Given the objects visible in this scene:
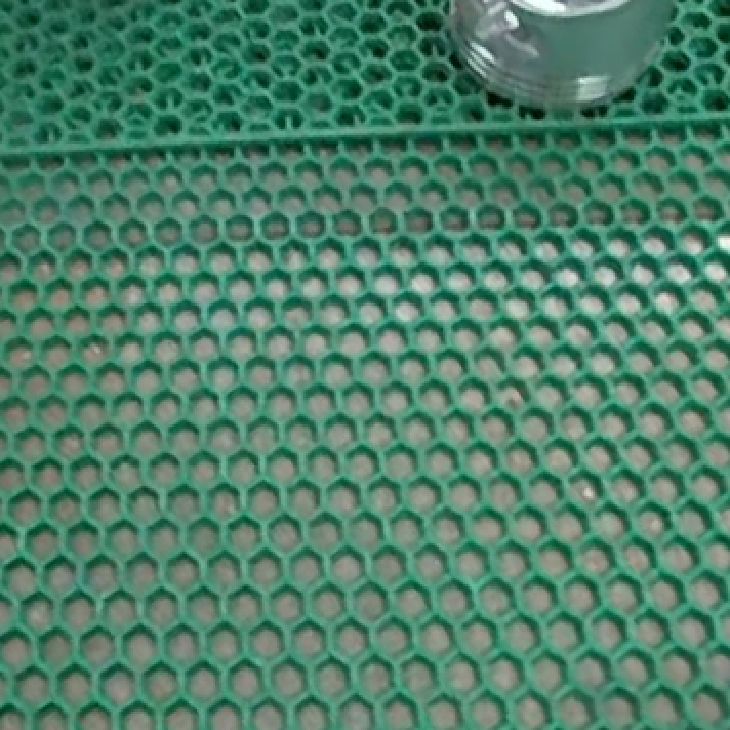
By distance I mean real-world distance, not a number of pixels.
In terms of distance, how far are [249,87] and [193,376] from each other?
0.363 ft

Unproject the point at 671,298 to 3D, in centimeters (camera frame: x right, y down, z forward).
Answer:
(9.7, -2.1, 37.4)

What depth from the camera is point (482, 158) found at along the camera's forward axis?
39.2cm

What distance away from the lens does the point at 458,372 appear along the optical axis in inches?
14.16

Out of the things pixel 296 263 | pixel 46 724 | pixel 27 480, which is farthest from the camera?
pixel 296 263

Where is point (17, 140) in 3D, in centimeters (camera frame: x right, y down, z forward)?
(-11.9, -7.7, 39.0)

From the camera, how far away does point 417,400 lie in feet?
1.16

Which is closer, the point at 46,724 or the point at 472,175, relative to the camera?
the point at 46,724

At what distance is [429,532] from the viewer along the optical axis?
0.34 m

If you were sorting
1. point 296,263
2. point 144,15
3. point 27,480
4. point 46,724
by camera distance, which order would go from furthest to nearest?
point 144,15, point 296,263, point 27,480, point 46,724

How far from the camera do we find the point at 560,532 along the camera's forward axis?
1.107ft

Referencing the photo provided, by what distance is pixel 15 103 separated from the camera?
0.40m

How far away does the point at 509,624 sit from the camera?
12.80 inches

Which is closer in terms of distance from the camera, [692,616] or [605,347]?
[692,616]

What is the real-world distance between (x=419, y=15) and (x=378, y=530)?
0.19m

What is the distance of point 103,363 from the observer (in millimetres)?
357

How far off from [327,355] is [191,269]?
53 millimetres

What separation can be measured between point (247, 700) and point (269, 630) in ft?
0.07

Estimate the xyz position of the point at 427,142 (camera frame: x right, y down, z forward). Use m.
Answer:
(0.021, -0.076, 0.394)

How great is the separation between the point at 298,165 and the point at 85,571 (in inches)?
5.97

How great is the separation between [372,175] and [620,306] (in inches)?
3.61

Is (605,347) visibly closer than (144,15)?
Yes

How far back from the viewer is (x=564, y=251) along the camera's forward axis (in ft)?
1.25
